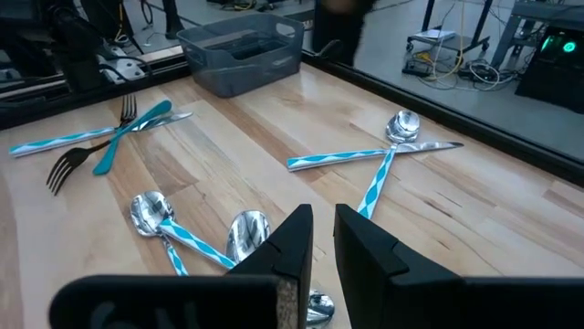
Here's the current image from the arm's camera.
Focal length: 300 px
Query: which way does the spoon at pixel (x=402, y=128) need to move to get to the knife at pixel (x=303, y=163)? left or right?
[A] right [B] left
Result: B
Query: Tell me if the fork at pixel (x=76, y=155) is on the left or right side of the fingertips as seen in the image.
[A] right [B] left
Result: B
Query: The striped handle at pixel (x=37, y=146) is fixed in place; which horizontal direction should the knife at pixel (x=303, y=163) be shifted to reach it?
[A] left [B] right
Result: A
